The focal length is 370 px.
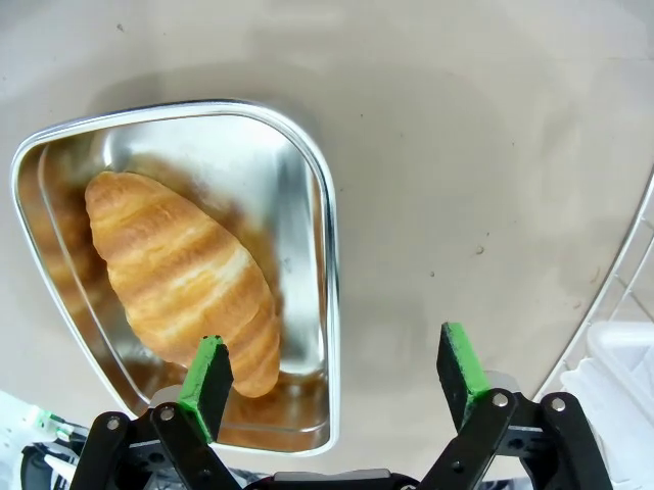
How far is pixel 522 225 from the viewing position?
16.1 centimetres

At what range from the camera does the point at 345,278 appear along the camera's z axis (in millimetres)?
186

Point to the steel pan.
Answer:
(329,256)

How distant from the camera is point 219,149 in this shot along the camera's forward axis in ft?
0.498

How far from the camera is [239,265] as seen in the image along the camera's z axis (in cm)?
16.0

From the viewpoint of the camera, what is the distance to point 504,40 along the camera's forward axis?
0.116 metres

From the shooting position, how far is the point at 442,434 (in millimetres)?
270

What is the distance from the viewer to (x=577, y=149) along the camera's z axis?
5.38 inches

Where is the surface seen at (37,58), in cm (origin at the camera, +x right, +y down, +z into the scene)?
(-14.4, -9.7, 12.5)

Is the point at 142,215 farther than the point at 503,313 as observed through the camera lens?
No

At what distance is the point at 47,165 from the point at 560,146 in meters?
0.219

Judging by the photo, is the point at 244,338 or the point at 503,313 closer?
the point at 244,338

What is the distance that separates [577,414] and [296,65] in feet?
0.490

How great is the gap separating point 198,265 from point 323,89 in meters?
0.087

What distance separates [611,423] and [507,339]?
113 mm

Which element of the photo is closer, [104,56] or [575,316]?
[104,56]

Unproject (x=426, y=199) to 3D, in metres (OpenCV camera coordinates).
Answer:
(0.044, -0.024, 0.158)

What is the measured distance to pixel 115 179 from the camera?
0.144 m
